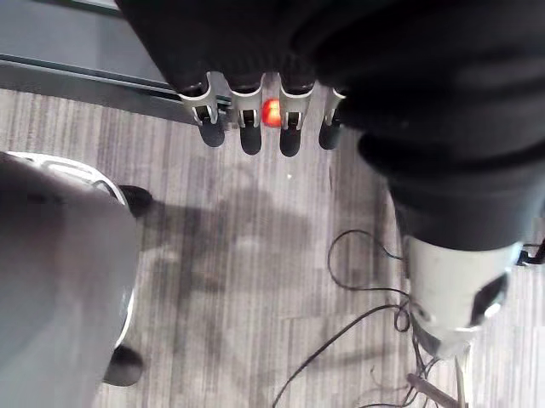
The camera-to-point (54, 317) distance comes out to 16.4 cm.
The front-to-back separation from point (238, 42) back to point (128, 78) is 35.9 cm.
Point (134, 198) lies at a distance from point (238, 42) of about 54.9 cm.
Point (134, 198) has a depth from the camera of 53.7 cm.
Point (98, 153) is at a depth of 51.8 cm.
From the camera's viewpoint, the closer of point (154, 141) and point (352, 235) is point (154, 141).
